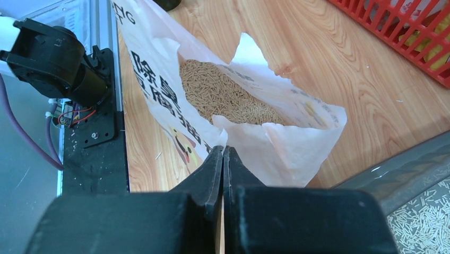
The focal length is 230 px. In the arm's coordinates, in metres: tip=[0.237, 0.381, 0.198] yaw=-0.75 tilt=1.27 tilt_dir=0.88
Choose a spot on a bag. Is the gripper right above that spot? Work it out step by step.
Bag: at (282, 165)
Spot straight below the gripper: (245, 186)
Offset right in the picture ≈ 0.044 m
Offset up in the picture ≈ -0.007 m, after correcting for the viewing angle (in raw pixels, the point is above the landing spot)
Picture right, in the arm's axes = (cos(yaw), sin(yaw)) = (cos(-0.75), sin(-0.75)) = (0.732, -0.682)
Picture up, in the arm's axes = (-sin(yaw), cos(yaw)) = (0.682, 0.732)
Move = offset right · picture right + offset up · picture up = 0.044 · (0.732, -0.682) + (-0.007) · (0.682, 0.732) = (0.027, -0.035) m
Target = tip + move = (0.237, 0.381) + (0.027, -0.035) = (0.264, 0.346) m
Distance to move = √(0.027² + (-0.035)²) = 0.044 m
Lined up (within 0.02 m)? 0.044 ≥ 0.02, so no
